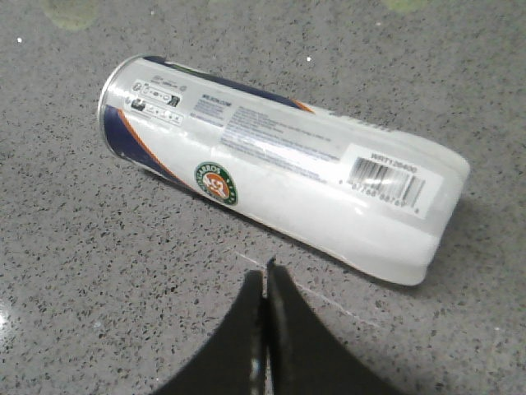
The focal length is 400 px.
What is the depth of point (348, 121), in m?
0.203
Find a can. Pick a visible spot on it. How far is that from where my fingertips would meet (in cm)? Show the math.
Where the fingertips would meet: at (270, 299), depth ≈ 11.7 cm
Can: at (366, 192), depth ≈ 18.7 cm
Forward = object depth − fingertip depth = 18.7 − 11.7 = 7.0 cm
Right of the fingertips ≈ 4.6 cm
Down from the fingertips ≈ -3.0 cm
Straight-line distance = √(forward² + right² + down²) = √(7.0² + 4.6² + (-3.0)²) = 8.9 cm
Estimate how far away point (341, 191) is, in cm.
19.2
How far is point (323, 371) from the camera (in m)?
0.066
